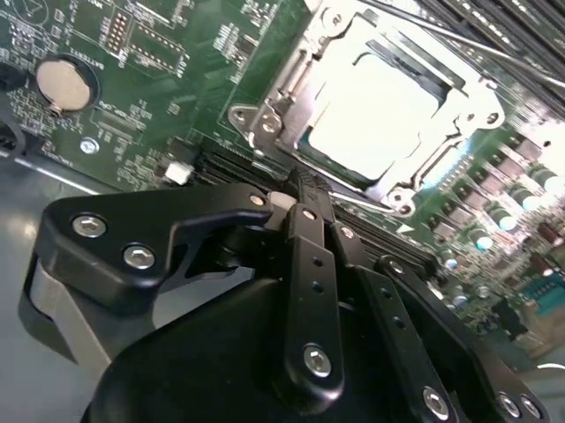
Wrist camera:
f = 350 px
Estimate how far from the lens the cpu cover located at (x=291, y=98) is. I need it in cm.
Maybe 14.0cm.

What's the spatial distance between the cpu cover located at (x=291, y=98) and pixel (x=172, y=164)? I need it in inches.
It comes to 2.2in.

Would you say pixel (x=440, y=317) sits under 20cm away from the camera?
yes

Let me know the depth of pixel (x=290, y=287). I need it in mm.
The depth is 79mm.

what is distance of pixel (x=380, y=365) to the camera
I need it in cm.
Roughly 7.4cm.

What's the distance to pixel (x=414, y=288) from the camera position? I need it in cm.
That's 11.0cm.

